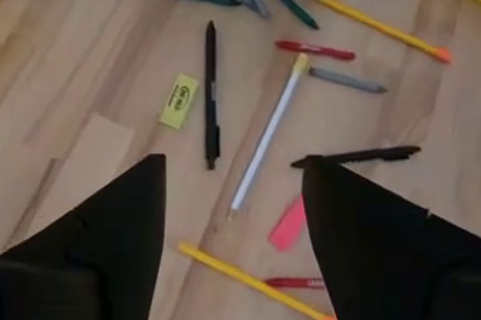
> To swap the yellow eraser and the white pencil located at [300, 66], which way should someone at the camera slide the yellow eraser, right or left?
right
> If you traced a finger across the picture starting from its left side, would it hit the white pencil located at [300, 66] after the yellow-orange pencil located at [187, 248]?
yes
